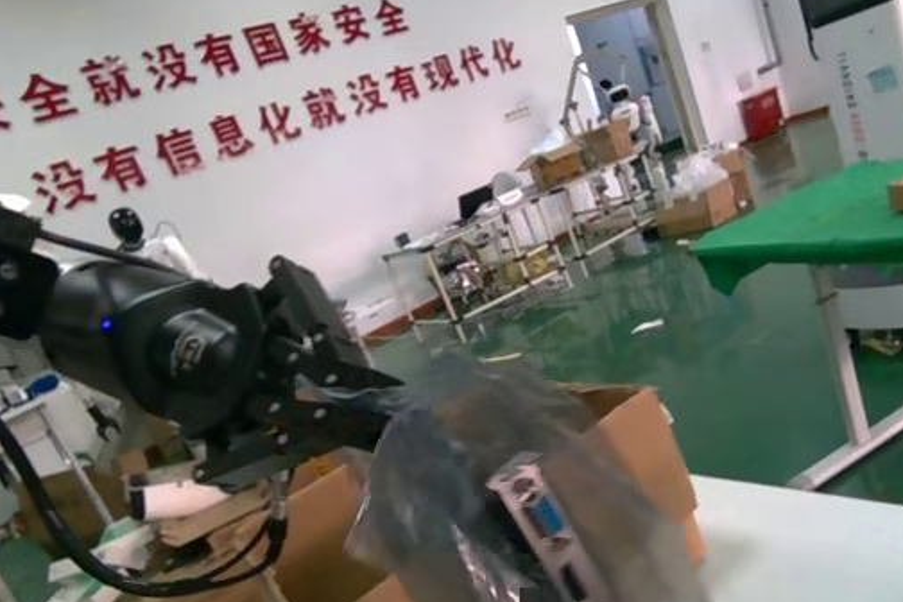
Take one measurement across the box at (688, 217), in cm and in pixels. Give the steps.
Actual size ≈ 55.4 cm
Endpoints: (658, 230), (734, 198)
Size in pixels = √((734 - 658)² + (230 - 198)²) = 82 px
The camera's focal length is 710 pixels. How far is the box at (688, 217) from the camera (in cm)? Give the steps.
Depth = focal length · actual size / size in pixels = 710 · 55.4 / 82 = 479.7 cm
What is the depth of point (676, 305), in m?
3.687
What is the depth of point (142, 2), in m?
4.419
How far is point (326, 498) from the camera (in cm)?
65.1
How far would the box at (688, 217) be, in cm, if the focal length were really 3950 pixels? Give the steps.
Depth = focal length · actual size / size in pixels = 3950 · 55.4 / 82 = 2668.7 cm
